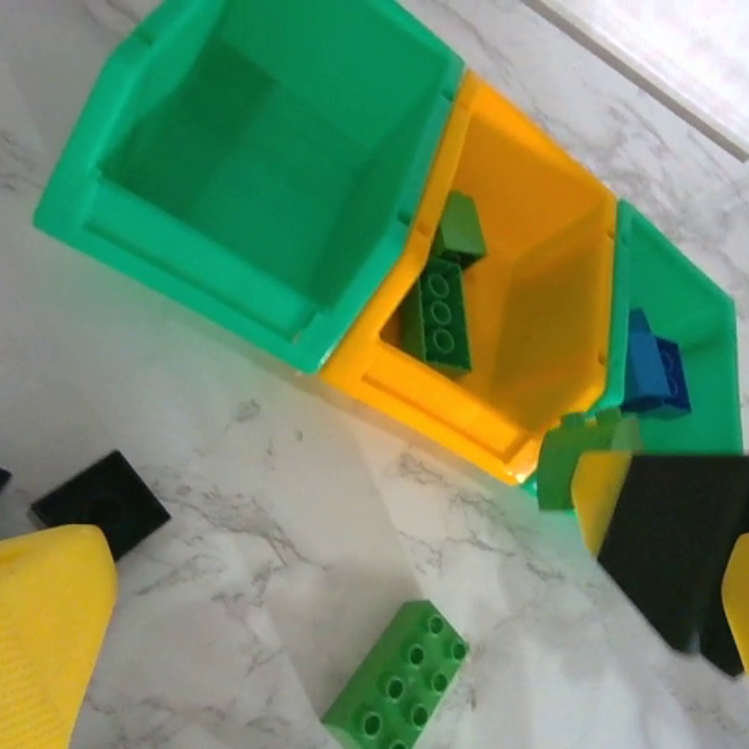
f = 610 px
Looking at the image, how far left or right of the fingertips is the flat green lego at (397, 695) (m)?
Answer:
Left 0.009 metres
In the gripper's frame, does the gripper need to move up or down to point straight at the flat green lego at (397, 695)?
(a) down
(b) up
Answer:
a
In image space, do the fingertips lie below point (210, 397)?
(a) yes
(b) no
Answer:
a
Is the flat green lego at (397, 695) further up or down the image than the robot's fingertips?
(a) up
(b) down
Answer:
b
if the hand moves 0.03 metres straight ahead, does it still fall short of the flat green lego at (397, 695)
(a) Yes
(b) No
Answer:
a
